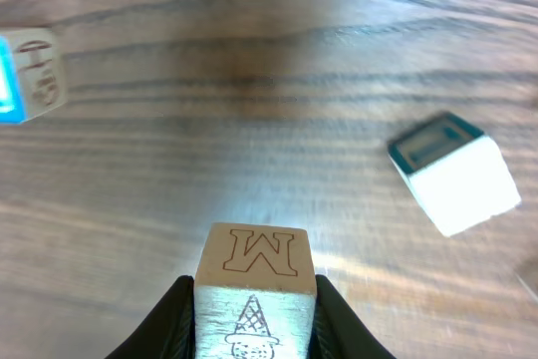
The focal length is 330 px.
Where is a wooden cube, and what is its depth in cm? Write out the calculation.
Position in the image: (255, 282)
Endpoints: (194, 291), (316, 291)
Apparent span = 316 - 194 = 122 px
Actual span ~ 2.9 cm
Distance = focal length * actual span / apparent span = 330 * 2.9 / 122 = 7.8 cm
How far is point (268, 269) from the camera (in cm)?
8.2
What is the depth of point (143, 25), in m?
0.130
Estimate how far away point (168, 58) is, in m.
0.135
